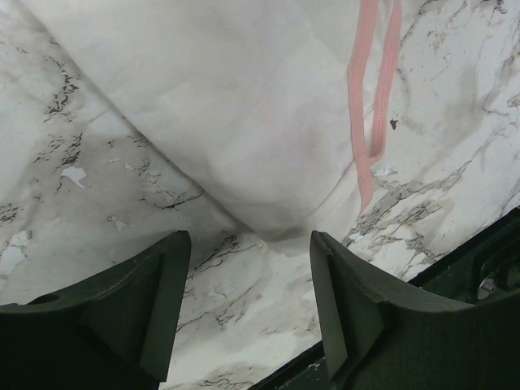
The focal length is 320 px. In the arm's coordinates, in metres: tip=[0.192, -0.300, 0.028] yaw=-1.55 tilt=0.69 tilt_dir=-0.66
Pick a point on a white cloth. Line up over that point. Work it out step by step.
White cloth: pixel (233, 85)
Going straight down, the gripper lands at: (233, 224)
Error right in the picture ≈ -0.004 m
Error up in the picture ≈ 0.068 m
Picture right, in the arm's axes = (cos(yaw), sin(yaw)) = (cos(-1.55), sin(-1.55)) = (0.021, -1.000)
Picture up, in the arm's axes = (-sin(yaw), cos(yaw)) = (1.000, 0.021)
Move = error right * picture right + error up * picture up = -0.004 * (0.021, -1.000) + 0.068 * (1.000, 0.021) = (0.068, 0.005) m
Target = tip + move = (0.192, -0.300) + (0.068, 0.005) = (0.260, -0.295) m
Length of the move = sqrt(0.068^2 + 0.005^2) = 0.068 m
Lined up to begin with (within 0.02 m)? 0.068 >= 0.02, so no
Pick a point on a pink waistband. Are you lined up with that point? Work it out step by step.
Pink waistband: pixel (363, 160)
Going straight down, the gripper lands at: (233, 224)
Error right in the picture ≈ 0.081 m
Error up in the picture ≈ 0.026 m
Picture right, in the arm's axes = (cos(yaw), sin(yaw)) = (cos(-1.55), sin(-1.55)) = (0.021, -1.000)
Picture up, in the arm's axes = (-sin(yaw), cos(yaw)) = (1.000, 0.021)
Move = error right * picture right + error up * picture up = 0.081 * (0.021, -1.000) + 0.026 * (1.000, 0.021) = (0.028, -0.080) m
Target = tip + move = (0.192, -0.300) + (0.028, -0.080) = (0.220, -0.380) m
Length of the move = sqrt(0.028^2 + (-0.080)^2) = 0.085 m
Lined up (within 0.02 m)? 0.085 >= 0.02, so no
